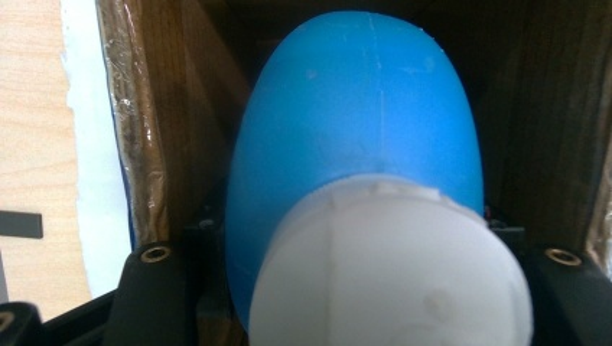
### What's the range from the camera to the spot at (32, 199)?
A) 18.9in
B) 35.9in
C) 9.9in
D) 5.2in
C

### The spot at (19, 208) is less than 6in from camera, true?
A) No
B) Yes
A

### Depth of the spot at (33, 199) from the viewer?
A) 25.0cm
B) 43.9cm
A

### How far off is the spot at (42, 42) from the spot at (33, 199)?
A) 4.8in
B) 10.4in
A

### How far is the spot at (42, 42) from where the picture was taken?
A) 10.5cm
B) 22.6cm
B

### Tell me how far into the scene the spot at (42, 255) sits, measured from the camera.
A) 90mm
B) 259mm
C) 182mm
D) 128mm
B

